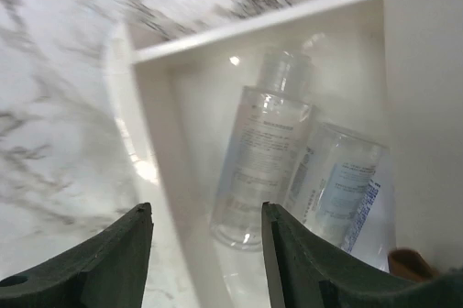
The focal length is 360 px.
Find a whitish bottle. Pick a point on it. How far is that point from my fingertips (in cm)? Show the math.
Where the fingertips would meet: at (208, 212), depth ≈ 14.9 cm
Whitish bottle: at (284, 123), depth ≈ 21.4 cm
Forward = object depth - fingertip depth = 21.4 - 14.9 = 6.5 cm
Right of the fingertips ≈ 4.3 cm
Down from the fingertips ≈ -4.4 cm
Total distance = √(forward² + right² + down²) = √(6.5² + 4.3² + (-4.4)²) = 8.9 cm
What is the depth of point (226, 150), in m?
0.25
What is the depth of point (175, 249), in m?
0.19
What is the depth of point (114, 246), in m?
0.10
